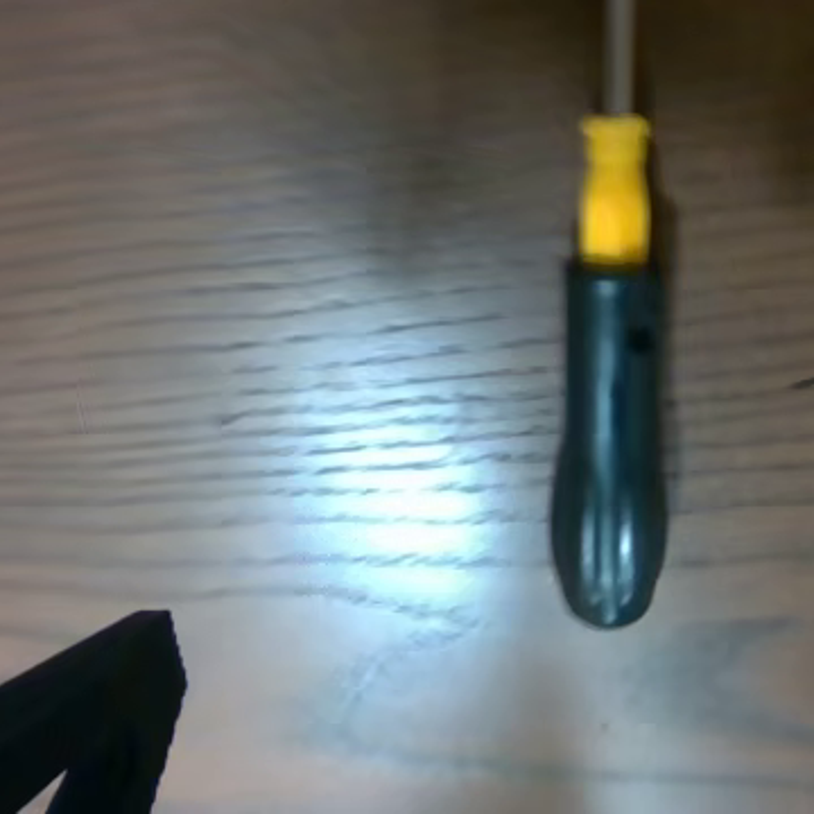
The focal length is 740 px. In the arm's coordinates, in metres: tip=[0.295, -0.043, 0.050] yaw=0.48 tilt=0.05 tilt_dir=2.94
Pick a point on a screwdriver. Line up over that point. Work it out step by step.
Screwdriver: at (609, 489)
Where the gripper would land: (517, 448)
Offset right in the image: about 0.018 m
Offset up in the image: about 0.000 m
Image right, in the arm's axes = (cos(yaw), sin(yaw)) = (cos(0.48), sin(0.48)) = (0.887, 0.462)
Image up, in the arm's axes = (-sin(yaw), cos(yaw)) = (-0.462, 0.887)
Move = offset right * image right + offset up * image up = 0.018 * (0.887, 0.462) + 0.000 * (-0.462, 0.887) = (0.016, 0.008) m
New position = tip + move = (0.295, -0.043) + (0.016, 0.008) = (0.311, -0.035) m
Length of the move = sqrt(0.016^2 + 0.008^2) = 0.018 m
Lined up already (within 0.02 m)? 0.018 < 0.02, so yes
